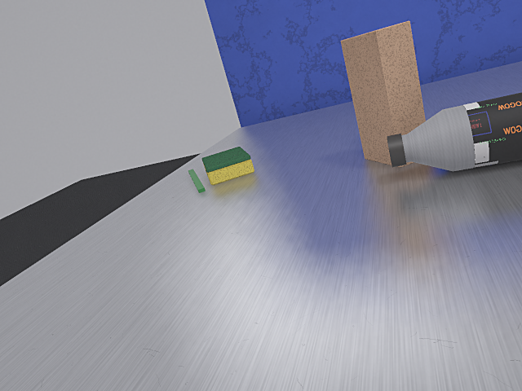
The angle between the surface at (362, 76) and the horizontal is 90°.
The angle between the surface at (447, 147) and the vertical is 3°.
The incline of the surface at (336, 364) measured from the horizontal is 0°.
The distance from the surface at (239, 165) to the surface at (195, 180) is 8.1 centimeters.
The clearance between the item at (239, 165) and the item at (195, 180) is 1.1 centimeters.
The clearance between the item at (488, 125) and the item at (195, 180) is 25.6 centimeters.
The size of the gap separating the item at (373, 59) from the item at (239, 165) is 16.0 centimeters.
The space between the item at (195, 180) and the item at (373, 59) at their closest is 21.3 centimeters.
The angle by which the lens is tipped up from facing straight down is 73°.
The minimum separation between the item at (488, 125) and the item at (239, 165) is 22.2 centimeters.
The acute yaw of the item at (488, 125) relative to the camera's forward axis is 70°.
